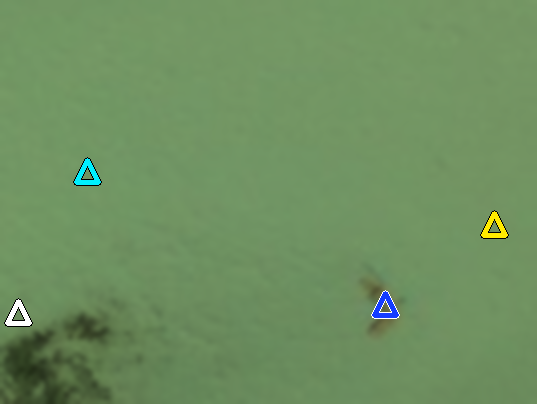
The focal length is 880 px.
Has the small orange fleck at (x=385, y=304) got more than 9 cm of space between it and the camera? Yes.
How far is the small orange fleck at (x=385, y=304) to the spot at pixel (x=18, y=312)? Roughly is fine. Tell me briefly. 6 cm
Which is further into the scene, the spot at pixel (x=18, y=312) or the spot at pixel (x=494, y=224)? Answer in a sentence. It would be the spot at pixel (x=494, y=224).
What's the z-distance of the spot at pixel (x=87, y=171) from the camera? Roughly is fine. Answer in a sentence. It's about 16 cm away.
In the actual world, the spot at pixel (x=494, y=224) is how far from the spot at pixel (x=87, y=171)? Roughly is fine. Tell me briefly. Best guess: 8 cm.
